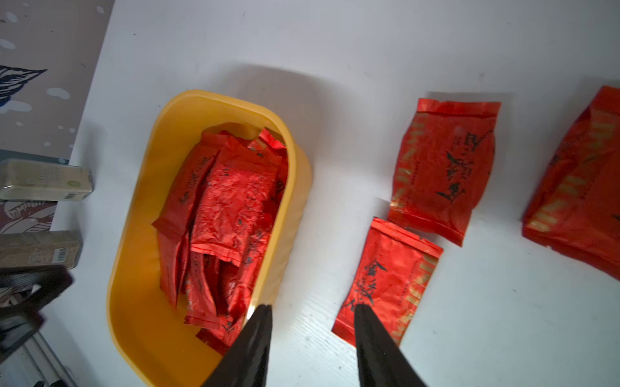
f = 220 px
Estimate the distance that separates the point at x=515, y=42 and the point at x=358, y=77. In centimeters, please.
12cm
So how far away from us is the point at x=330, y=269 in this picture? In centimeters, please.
21cm
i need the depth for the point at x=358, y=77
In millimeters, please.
210mm
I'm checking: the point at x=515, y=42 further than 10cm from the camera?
yes
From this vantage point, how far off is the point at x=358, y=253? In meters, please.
0.20m
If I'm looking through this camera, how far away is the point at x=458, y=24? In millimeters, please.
183mm
